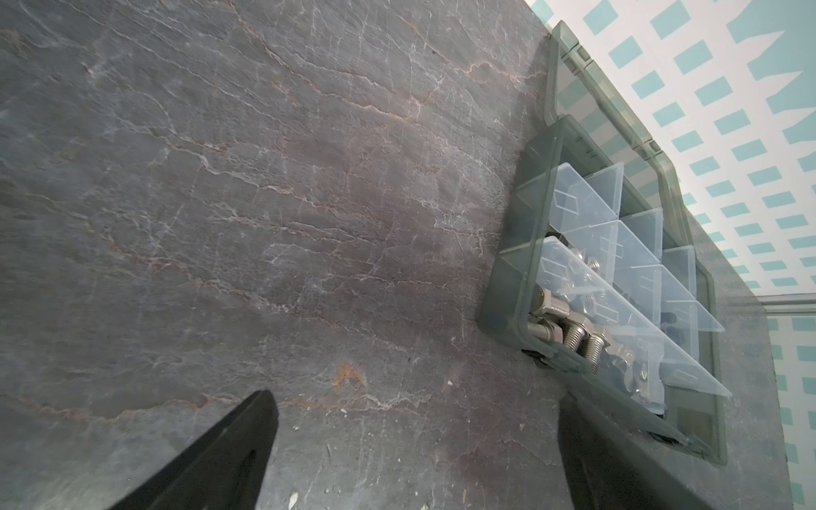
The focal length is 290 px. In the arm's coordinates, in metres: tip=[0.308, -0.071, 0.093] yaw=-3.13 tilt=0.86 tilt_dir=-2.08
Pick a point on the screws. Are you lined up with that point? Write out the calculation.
Screws: pixel (574, 337)
Going straight down, the gripper lands at: (337, 375)
Error right in the picture ≈ 0.199 m
Error up in the picture ≈ 0.015 m
Picture right, in the arm's axes = (cos(yaw), sin(yaw)) = (cos(-3.13), sin(-3.13)) = (-1.000, -0.012)
Picture up, in the arm's axes = (-sin(yaw), cos(yaw)) = (0.012, -1.000)
Move = error right × picture right + error up × picture up = 0.199 × (-1.000, -0.012) + 0.015 × (0.012, -1.000) = (-0.199, -0.017) m
Target = tip + move = (0.308, -0.071) + (-0.199, -0.017) = (0.109, -0.088) m
Length of the move = √((-0.199)² + (-0.017)²) = 0.200 m
Lined up (within 0.02 m)? 0.200 ≥ 0.02, so no
